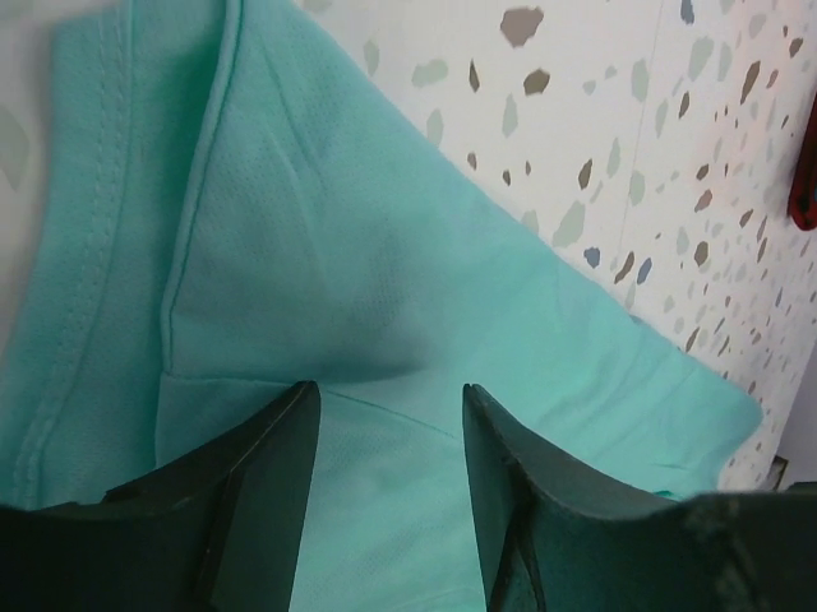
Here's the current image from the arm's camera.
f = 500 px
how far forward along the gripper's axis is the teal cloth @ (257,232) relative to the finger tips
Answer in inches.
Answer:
0.9 inches.
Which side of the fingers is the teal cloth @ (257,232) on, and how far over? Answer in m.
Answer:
Left by 0.034 meters.
